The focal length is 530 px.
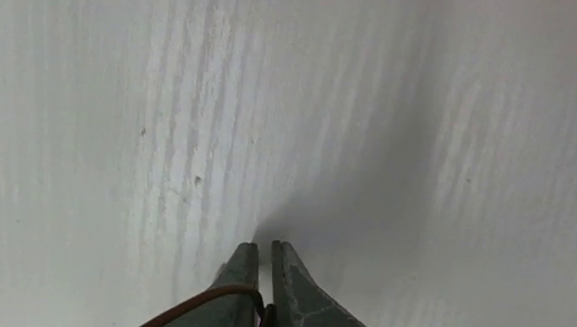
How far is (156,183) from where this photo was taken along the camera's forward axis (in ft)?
0.506

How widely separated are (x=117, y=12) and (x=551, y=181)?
0.123 m

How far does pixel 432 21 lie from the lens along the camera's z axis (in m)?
0.133

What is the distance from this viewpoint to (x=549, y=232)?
140 mm

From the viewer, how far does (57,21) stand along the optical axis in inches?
5.80

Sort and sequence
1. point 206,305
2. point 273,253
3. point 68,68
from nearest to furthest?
1. point 206,305
2. point 273,253
3. point 68,68

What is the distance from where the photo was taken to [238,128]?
0.481 feet

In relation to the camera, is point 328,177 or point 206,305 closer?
point 206,305

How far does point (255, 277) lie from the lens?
4.39 inches

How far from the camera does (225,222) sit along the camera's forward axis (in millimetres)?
154

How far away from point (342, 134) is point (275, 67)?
25 millimetres

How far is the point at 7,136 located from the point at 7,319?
0.065 metres

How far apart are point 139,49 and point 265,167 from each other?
48mm

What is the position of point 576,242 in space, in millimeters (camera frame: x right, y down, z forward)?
(75, 21, 139)

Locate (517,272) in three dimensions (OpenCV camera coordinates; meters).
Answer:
(0.062, 0.030, 0.144)

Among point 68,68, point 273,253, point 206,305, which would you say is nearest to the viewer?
point 206,305

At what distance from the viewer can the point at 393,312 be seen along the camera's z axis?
0.152 metres

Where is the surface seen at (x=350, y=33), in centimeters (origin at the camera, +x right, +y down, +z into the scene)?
(1.6, -3.3, 13.6)

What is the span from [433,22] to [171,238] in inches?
3.72

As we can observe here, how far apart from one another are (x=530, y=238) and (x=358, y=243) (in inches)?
1.78

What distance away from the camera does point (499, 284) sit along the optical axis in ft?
0.476

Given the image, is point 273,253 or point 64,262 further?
point 64,262
